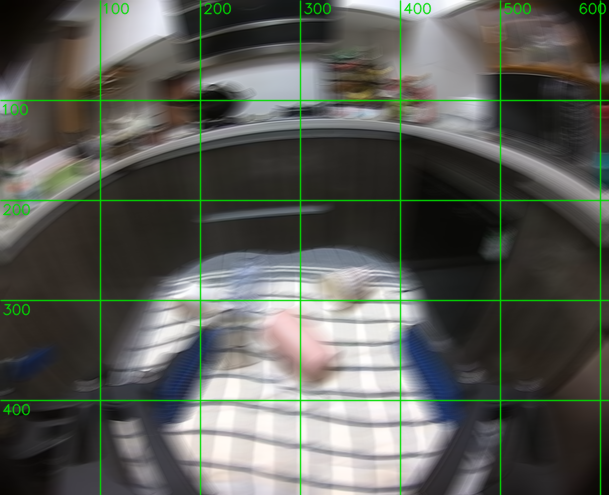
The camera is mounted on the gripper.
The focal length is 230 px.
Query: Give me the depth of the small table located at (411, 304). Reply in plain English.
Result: Depth: 45.1 cm.
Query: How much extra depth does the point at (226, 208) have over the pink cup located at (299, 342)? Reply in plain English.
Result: 69.5 cm more distance.
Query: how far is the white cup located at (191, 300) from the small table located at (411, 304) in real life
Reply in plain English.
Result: About 44.0 cm.
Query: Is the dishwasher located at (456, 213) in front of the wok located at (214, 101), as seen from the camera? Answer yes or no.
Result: yes
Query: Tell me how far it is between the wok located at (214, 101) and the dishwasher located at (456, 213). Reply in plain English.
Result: 113.7 cm
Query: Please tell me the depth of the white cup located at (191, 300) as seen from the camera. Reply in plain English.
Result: 40.4 cm or so.
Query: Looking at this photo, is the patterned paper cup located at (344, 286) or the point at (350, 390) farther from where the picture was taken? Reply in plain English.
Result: The patterned paper cup located at (344, 286) is farther.
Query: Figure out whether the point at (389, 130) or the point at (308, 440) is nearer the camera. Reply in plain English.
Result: That's the point at (308, 440).
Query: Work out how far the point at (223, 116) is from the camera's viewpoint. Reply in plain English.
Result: The point at (223, 116) sits about 100.0 cm away.
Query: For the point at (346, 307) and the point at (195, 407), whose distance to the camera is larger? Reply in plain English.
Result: That's the point at (346, 307).
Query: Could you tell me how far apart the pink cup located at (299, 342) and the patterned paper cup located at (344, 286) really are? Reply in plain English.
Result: Around 14.6 cm, point to point.
